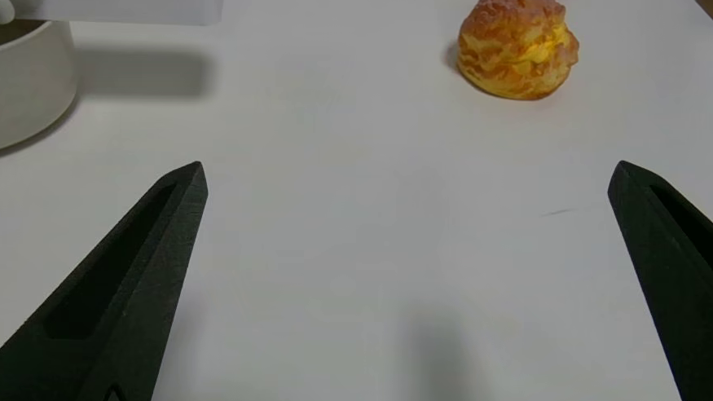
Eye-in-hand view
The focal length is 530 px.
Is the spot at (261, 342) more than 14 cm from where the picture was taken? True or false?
true
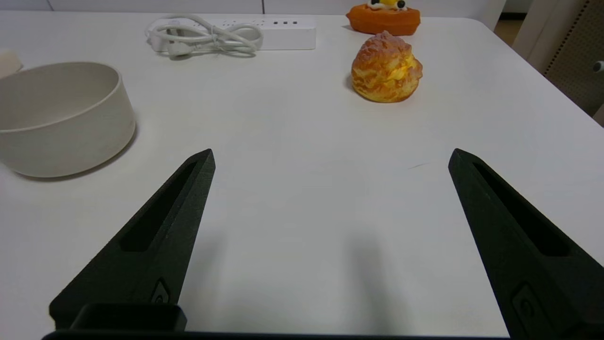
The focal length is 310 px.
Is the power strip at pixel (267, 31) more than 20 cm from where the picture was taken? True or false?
true
